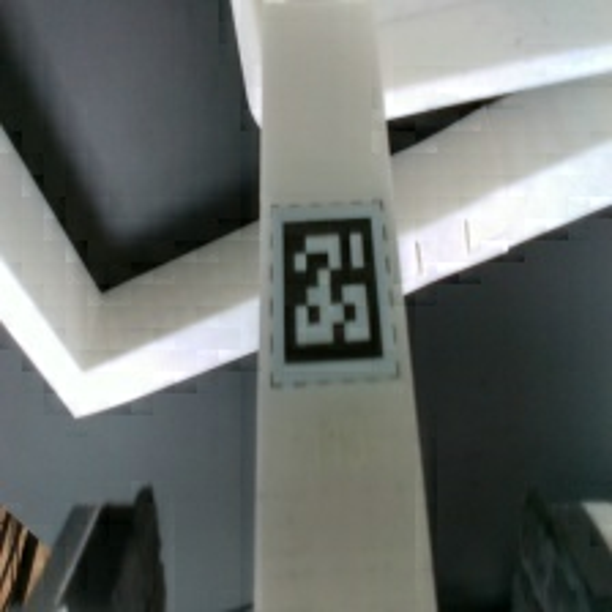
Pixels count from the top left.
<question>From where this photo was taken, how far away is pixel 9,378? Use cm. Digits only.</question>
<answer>26.8</answer>
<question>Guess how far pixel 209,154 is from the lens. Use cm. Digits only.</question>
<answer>19.6</answer>
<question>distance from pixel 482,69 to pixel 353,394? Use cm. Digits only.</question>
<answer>10.5</answer>
